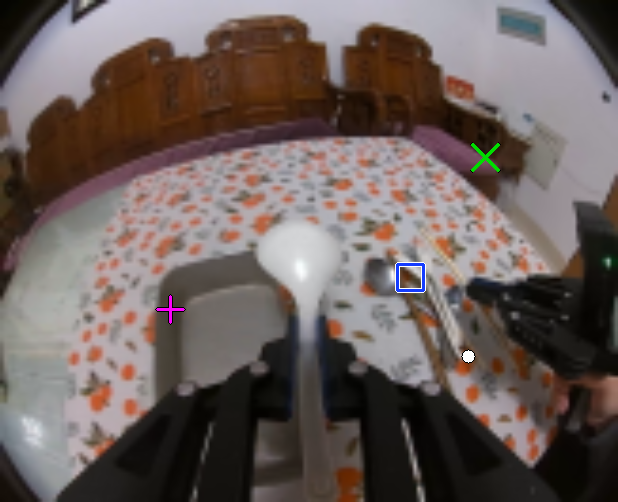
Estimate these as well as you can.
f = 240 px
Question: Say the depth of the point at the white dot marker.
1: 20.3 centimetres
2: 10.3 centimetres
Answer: 1

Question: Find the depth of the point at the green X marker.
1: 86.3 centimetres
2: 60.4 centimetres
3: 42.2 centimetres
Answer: 1

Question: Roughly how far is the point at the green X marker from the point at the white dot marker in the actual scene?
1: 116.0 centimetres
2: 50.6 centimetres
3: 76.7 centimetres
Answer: 1

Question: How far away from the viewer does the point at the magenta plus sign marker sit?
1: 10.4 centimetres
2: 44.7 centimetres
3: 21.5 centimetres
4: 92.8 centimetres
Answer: 3

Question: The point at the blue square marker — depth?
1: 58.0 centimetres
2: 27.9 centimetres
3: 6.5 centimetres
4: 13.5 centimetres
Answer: 2

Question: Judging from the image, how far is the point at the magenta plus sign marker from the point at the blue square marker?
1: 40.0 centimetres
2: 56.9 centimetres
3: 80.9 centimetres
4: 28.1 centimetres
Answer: 4

